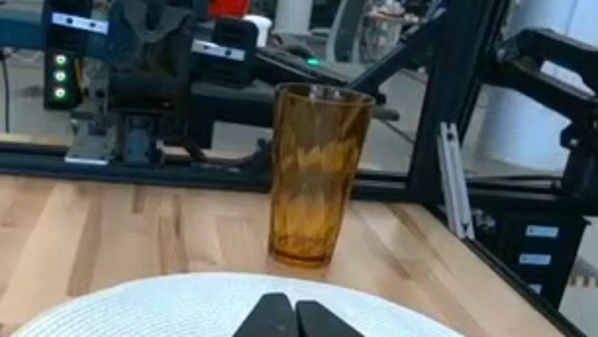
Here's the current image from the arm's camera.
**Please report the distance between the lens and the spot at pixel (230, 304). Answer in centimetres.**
Approximately 42.4 cm

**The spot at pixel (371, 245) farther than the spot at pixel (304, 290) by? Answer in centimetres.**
Approximately 9.2 cm

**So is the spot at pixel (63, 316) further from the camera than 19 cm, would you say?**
Yes

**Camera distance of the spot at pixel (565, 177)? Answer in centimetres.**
Approximately 88.1 cm

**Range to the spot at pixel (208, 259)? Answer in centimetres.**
Approximately 47.9 cm

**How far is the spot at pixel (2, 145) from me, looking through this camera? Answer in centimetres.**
Approximately 63.6 cm

